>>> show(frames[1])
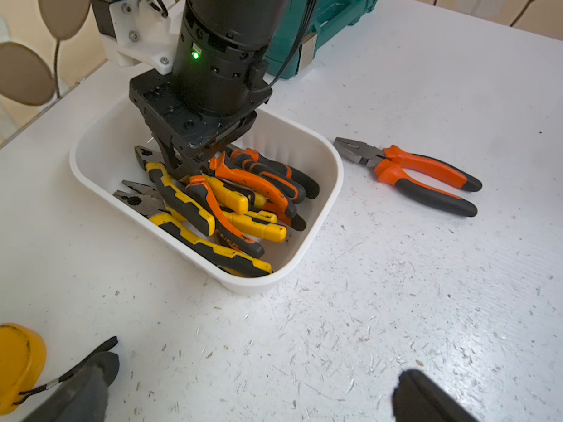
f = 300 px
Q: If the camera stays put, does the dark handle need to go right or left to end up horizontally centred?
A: left
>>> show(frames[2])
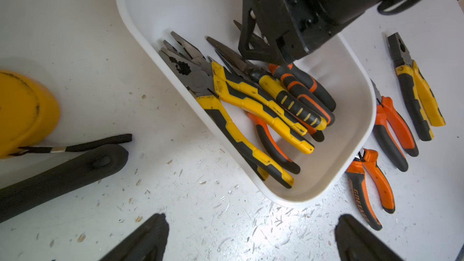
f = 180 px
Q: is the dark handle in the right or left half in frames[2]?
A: left
